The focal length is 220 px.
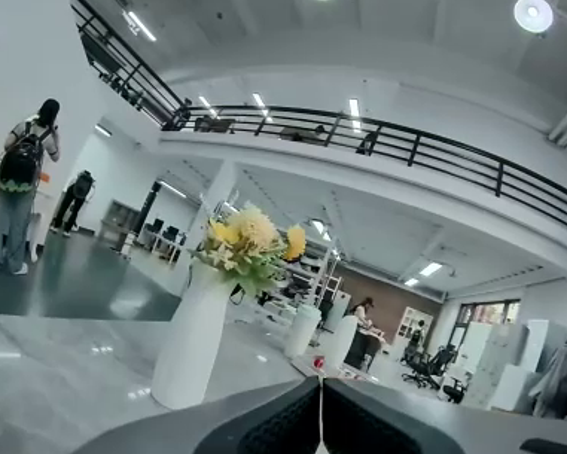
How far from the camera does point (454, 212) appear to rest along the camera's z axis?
227.0cm

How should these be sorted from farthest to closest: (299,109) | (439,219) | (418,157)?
(299,109) > (418,157) > (439,219)

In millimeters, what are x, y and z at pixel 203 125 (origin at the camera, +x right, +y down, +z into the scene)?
(-1833, -2312, 5012)

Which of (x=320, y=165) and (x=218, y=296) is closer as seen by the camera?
(x=218, y=296)

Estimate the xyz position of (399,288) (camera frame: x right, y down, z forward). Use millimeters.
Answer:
(3070, 1559, 5281)

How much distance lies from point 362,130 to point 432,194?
160.7 cm

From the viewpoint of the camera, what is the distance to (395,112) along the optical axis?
3463 mm

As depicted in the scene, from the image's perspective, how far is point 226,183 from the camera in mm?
3702

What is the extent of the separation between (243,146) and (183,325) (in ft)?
12.396

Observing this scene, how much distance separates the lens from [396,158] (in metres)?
3.015

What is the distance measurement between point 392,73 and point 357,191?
2.671 m

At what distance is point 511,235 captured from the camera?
191.1 centimetres

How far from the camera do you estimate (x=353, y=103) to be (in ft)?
17.750

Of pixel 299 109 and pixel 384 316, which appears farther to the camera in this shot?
pixel 384 316

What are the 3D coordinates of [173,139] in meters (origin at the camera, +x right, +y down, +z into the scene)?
(-2.322, -1.887, 4.605)

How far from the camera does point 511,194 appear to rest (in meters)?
2.251

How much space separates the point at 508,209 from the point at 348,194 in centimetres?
213.7

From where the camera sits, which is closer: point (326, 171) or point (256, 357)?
point (256, 357)

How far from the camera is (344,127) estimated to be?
3534 millimetres

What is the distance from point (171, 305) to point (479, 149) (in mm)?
4991

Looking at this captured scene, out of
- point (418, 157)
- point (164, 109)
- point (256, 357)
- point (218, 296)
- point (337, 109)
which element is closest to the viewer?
point (218, 296)

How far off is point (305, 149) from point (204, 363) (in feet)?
10.549

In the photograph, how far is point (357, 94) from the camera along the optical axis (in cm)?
537.4
